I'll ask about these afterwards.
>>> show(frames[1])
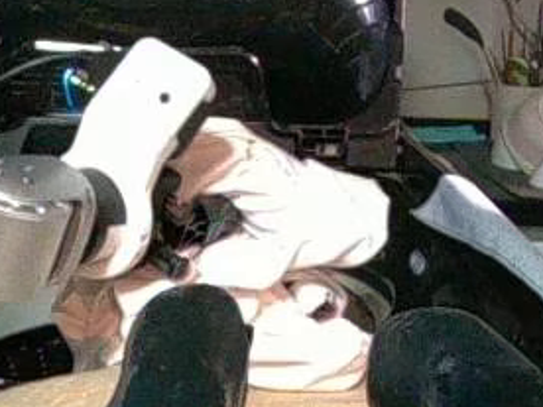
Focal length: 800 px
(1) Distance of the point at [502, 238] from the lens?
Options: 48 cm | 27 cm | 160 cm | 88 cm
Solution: 48 cm
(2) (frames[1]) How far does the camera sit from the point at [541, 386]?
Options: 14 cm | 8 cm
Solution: 8 cm
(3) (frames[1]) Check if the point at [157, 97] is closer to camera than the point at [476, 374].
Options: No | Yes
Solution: No
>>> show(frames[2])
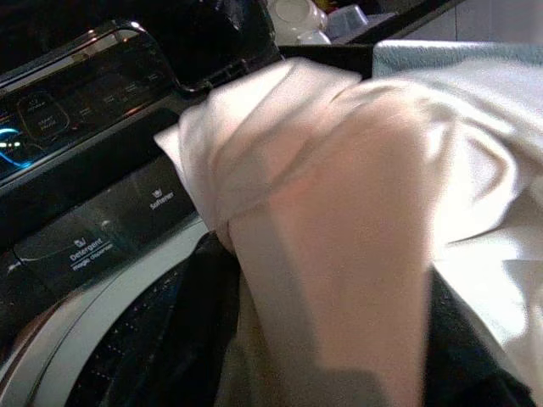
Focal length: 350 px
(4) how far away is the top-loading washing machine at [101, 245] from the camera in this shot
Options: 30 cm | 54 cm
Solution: 30 cm
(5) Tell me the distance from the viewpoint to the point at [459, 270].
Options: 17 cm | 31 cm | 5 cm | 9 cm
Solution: 9 cm
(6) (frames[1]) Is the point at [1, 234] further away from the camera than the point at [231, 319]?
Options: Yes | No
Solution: Yes
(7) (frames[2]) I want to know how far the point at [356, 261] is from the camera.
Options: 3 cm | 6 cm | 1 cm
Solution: 6 cm
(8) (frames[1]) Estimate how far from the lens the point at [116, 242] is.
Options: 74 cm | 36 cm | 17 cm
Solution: 36 cm
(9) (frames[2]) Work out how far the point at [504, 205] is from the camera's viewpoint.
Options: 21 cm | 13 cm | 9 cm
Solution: 9 cm
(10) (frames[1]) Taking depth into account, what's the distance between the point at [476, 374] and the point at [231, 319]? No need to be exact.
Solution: 3 cm.
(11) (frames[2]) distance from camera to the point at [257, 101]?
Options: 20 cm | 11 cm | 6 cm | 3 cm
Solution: 11 cm
